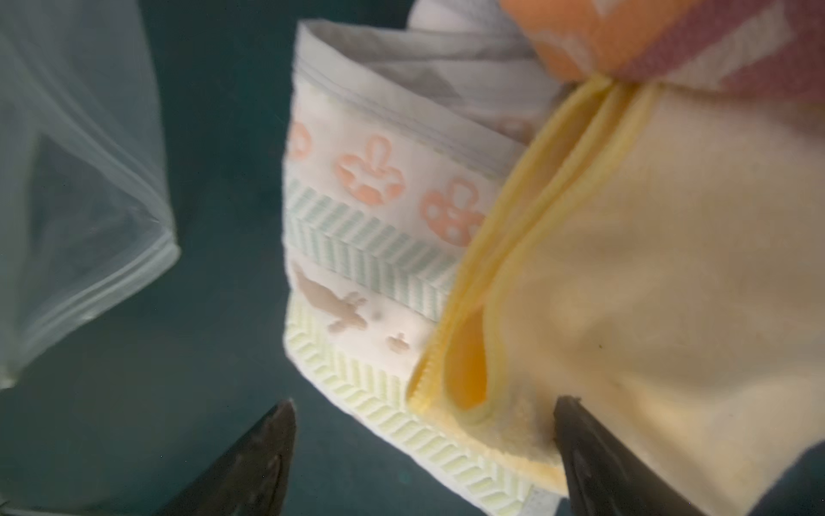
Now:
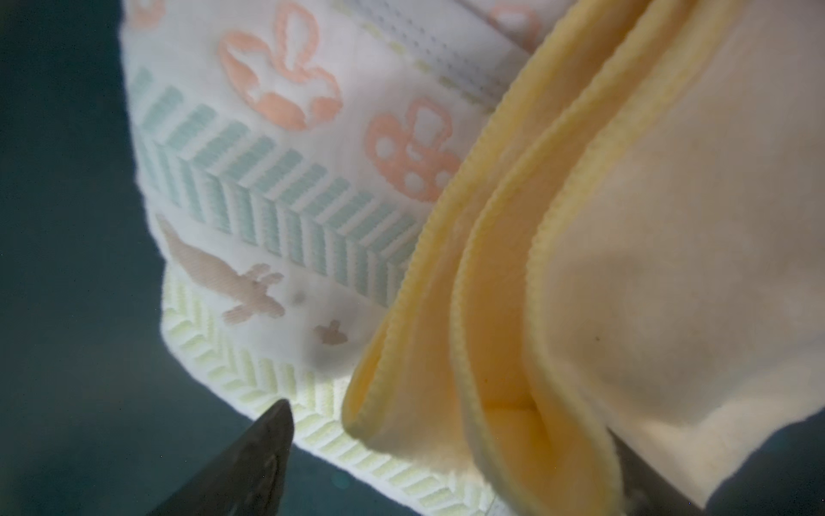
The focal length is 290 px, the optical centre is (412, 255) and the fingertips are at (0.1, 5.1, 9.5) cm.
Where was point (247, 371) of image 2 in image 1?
[341, 369]
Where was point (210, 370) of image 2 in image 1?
[315, 369]
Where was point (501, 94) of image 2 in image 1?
[507, 175]
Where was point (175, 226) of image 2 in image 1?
[303, 268]
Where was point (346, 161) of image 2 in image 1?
[408, 222]
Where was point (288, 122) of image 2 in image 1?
[372, 200]
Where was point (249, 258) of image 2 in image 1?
[346, 288]
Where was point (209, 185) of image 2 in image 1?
[326, 242]
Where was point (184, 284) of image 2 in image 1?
[303, 306]
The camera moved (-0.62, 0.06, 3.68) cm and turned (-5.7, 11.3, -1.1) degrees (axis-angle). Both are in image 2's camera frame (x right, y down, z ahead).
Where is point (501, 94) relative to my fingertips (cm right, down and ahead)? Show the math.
Match in image 1: (507, 175)
Lens distortion: small
Corrected for the turn = (507, 175) rotated by (5.7, -11.3, 1.1) degrees = (450, 149)
Shift in y = 149 - 94 = 55 px
Pixels from centre = 149 - 255 = -106 px
Depth = (focal length * move down - pixels from centre * move ahead) / shift = (290 * 0.06 - (-106) * 3.68) / 55 = (17.4 - (-390.08)) / 55 = 407.48 / 55 = 7.4 cm
Right of the camera ≈ 2.3 cm
Down from the camera ≈ -3.8 cm
From the fingertips = (right, down, depth) - fingertips = (2.3, -3.8, 7.4) - (0.1, 5.1, 9.5) = (2.2, -8.9, -2.1) cm
Between the fingers? no
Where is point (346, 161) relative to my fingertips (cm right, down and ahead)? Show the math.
Match in image 1: (408, 222)
Lens distortion: small, but non-square pixels can throw off triangulation
Depth by eye ≈ 8.8 cm
Right of the camera = (x - centre x) * depth / focal length = (346 - 412) * 8.8 / 290 = -2.0 cm
Down from the camera = (y - centre y) * depth / focal length = (161 - 255) * 8.8 / 290 = -2.9 cm
From the fingertips = (right, down, depth) - fingertips = (-2.0, -2.9, 8.8) - (0.1, 5.1, 9.5) = (-2.1, -8.0, -0.7) cm
Between the fingers? no
